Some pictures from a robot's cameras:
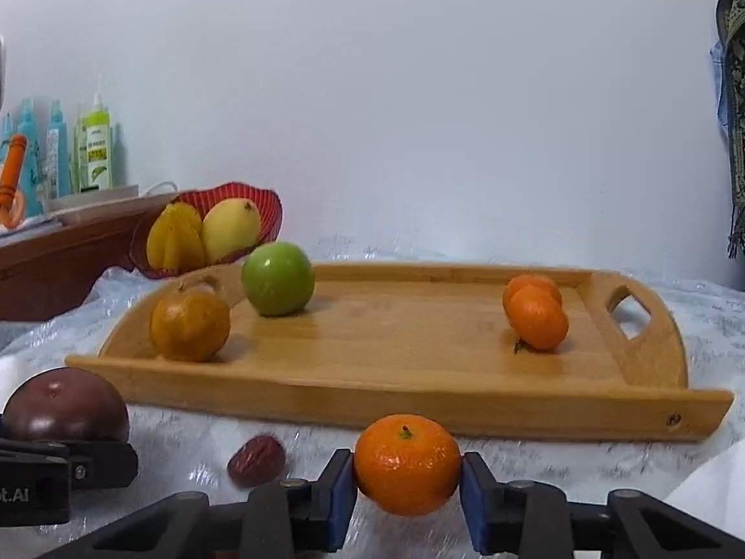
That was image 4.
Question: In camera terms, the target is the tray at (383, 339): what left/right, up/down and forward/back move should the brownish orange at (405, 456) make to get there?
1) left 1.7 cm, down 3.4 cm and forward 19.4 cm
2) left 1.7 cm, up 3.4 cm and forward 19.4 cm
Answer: 2) left 1.7 cm, up 3.4 cm and forward 19.4 cm

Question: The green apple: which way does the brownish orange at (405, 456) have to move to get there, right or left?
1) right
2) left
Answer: 2) left

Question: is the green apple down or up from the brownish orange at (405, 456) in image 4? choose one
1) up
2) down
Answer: 1) up

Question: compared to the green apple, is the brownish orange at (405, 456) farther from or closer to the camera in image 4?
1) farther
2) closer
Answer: 2) closer

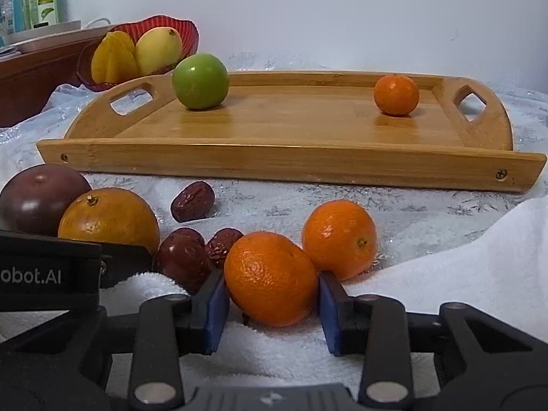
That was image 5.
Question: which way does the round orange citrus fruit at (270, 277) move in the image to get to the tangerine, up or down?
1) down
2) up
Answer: 2) up

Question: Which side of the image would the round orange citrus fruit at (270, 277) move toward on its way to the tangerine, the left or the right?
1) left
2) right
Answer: 2) right

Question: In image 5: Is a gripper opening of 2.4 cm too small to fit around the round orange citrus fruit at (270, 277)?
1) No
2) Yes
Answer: 2) Yes

